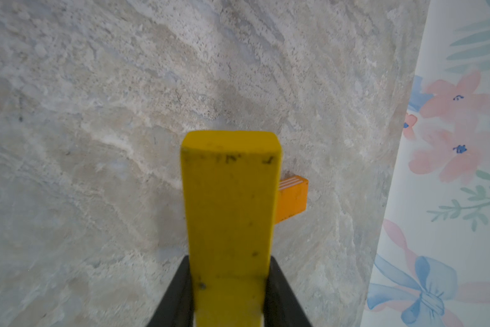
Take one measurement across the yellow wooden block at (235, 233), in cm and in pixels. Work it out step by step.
Real size ≈ 2.7 cm
Edges: (188, 233), (272, 233)
Apparent size = 272 - 188 = 84 px
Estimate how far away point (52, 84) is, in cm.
9.2
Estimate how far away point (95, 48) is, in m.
0.097
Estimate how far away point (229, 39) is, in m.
0.132
